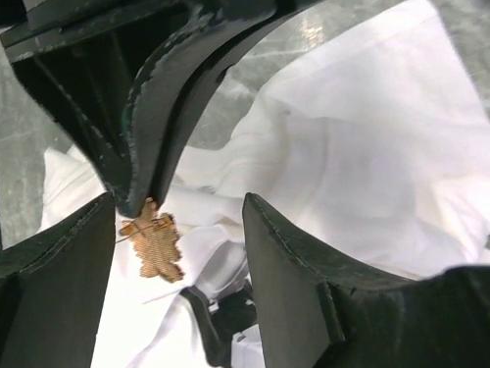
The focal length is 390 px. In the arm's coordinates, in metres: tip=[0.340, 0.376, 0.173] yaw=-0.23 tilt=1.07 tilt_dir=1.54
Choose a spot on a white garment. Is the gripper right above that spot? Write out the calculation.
White garment: at (367, 140)
Where the gripper would land: (235, 207)
Gap right in the image ~ 0.076 m
Gap up in the image ~ 0.038 m
Image right, in the arm's axes = (cos(yaw), sin(yaw)) = (cos(-0.23), sin(-0.23)) = (0.974, -0.228)
Image up, in the arm's axes = (-sin(yaw), cos(yaw)) = (0.228, 0.974)
Move = gap right * image right + gap up * image up = 0.076 * (0.974, -0.228) + 0.038 * (0.228, 0.974) = (0.083, 0.020) m
New position = tip + move = (0.340, 0.376) + (0.083, 0.020) = (0.423, 0.396) m
Distance to move = sqrt(0.083**2 + 0.020**2) = 0.085 m
Lined up (within 0.02 m)? 0.085 >= 0.02, so no
